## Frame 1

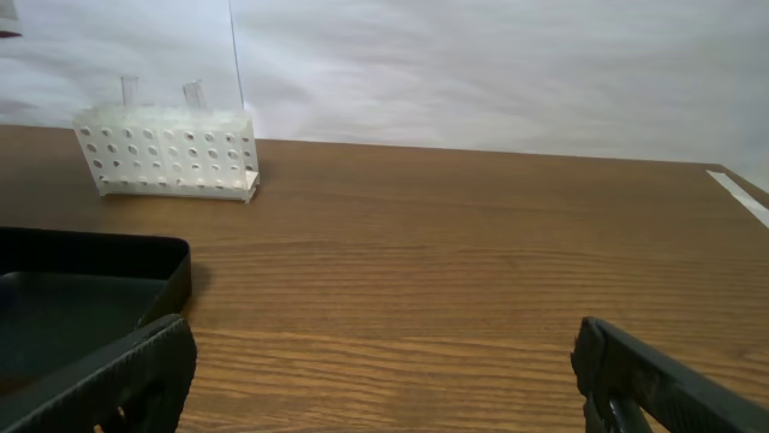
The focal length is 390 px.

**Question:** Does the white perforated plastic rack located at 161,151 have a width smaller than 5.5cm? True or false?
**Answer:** false

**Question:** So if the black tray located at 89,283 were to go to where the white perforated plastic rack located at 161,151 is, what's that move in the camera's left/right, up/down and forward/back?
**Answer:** 0.7cm to the right, 13.1cm up and 9.8cm forward

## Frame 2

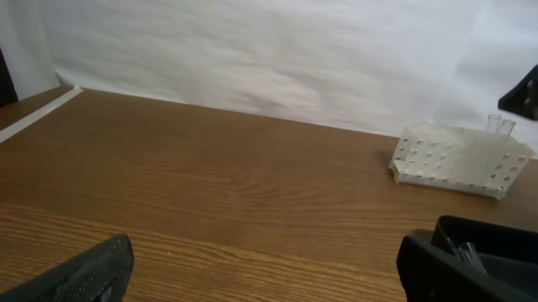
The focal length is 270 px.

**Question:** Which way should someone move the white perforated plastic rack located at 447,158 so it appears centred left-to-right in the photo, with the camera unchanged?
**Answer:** left

